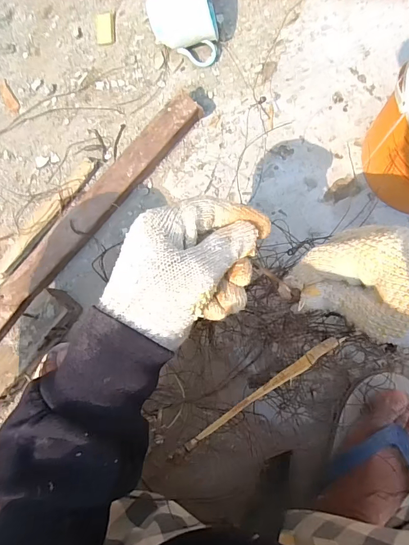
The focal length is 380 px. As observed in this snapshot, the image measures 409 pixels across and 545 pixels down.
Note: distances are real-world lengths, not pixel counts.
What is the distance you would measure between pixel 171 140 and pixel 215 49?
5.20 inches

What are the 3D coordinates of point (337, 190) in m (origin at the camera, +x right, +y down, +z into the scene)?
(0.165, -0.101, 0.467)

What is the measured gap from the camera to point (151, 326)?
0.214m

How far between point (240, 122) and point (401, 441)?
41.5 centimetres

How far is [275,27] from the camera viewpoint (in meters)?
0.486

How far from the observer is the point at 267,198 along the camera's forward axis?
1.569ft

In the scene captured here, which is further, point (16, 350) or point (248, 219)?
point (16, 350)

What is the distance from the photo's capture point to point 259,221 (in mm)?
266

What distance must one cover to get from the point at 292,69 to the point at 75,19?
30.8 centimetres

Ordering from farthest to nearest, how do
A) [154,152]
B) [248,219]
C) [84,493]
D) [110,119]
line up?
[110,119] → [154,152] → [248,219] → [84,493]

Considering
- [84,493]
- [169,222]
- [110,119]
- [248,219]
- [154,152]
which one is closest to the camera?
[84,493]

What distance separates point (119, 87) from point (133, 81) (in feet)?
0.067

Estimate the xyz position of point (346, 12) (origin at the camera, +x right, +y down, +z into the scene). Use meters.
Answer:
(0.179, -0.327, 0.475)

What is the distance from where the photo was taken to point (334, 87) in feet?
1.551

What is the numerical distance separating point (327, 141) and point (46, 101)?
0.383 meters

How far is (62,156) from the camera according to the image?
517 mm

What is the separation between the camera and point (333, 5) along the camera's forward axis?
1.565 feet

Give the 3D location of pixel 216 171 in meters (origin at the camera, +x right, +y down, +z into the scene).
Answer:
(0.015, -0.130, 0.487)

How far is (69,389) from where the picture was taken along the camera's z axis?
20.6 cm

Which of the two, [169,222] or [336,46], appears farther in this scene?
[336,46]

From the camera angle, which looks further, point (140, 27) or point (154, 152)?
point (140, 27)

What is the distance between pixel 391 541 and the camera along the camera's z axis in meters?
0.217

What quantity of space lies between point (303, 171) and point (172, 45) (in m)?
0.227
